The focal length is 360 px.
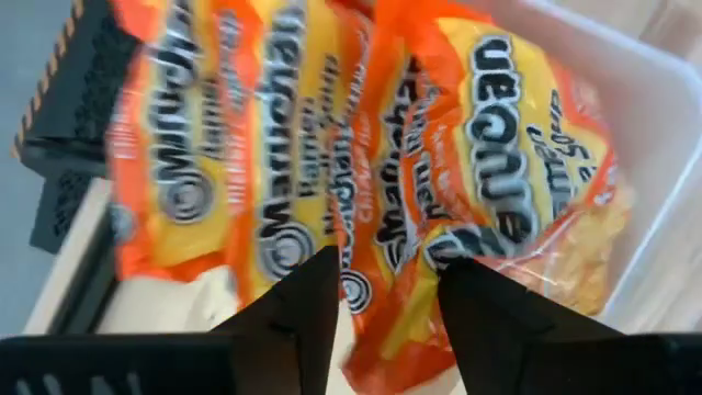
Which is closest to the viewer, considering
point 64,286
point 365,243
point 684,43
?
point 365,243

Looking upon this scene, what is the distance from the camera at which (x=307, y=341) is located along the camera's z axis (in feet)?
0.216

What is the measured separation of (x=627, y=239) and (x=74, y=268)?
355mm

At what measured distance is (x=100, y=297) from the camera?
243 mm

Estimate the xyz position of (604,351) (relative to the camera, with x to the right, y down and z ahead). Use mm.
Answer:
(31, 19, 43)

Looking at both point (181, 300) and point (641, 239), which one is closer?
point (641, 239)

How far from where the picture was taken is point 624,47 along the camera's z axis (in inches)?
7.67

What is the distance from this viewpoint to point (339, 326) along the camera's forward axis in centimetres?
23.2

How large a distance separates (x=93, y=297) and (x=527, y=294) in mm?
277

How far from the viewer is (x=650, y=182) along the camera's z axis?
20.2cm

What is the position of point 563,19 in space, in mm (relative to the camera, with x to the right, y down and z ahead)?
(117, -102, 197)

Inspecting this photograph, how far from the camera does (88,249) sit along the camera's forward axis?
0.239 metres

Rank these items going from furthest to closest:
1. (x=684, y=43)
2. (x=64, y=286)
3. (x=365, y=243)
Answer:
(x=64, y=286), (x=684, y=43), (x=365, y=243)

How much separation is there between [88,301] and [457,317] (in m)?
0.262

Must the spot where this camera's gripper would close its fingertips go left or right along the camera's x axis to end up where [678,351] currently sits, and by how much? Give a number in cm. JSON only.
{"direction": "right", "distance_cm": 2.2}

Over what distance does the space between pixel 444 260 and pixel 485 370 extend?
2.8 cm

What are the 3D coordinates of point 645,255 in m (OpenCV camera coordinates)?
(0.171, 0.032, 0.206)

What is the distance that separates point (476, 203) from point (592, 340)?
49mm

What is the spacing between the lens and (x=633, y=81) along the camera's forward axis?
0.196 m

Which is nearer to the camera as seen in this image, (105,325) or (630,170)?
(630,170)

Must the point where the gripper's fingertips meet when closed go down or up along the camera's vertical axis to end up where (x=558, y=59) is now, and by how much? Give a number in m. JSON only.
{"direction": "up", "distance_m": 0.099}

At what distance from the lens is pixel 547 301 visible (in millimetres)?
70

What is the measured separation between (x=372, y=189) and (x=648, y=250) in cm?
19.3

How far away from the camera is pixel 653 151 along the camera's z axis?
199mm

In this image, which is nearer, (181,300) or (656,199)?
(656,199)

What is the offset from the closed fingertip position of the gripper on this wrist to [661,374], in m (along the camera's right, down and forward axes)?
(0.022, -0.001, -0.073)

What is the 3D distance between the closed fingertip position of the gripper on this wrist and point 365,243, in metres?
0.009
